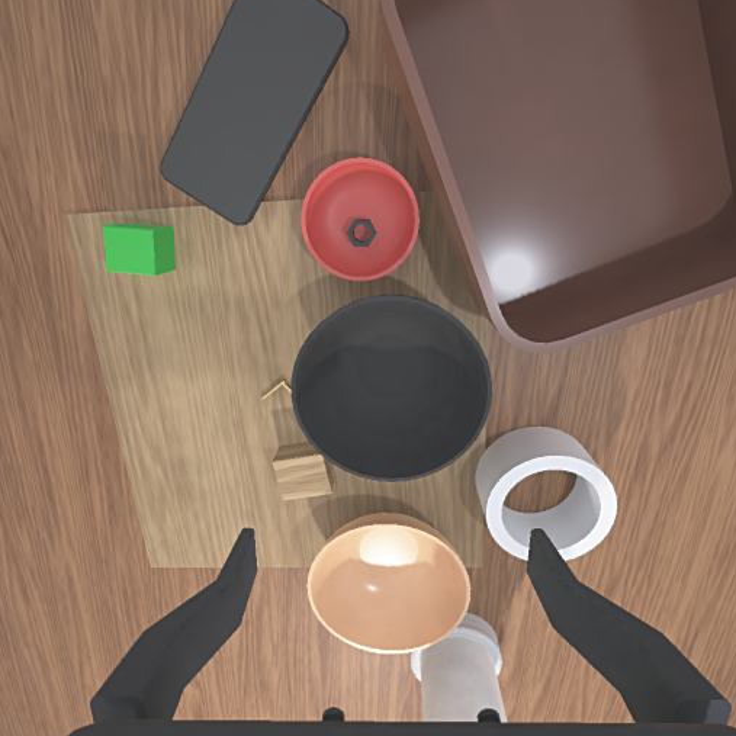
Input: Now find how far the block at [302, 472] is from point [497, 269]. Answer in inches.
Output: 9.0 inches.
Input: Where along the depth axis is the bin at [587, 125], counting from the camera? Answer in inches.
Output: 12.3 inches.
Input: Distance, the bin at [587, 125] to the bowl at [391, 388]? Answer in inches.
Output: 9.3 inches.
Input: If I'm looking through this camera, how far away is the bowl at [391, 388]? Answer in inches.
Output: 15.1 inches.
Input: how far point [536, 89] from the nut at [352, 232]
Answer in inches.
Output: 6.2 inches.
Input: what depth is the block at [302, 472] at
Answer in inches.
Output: 15.4 inches.
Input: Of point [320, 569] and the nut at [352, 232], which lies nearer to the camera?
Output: The nut at [352, 232].
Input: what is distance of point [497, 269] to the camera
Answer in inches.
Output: 13.7 inches.
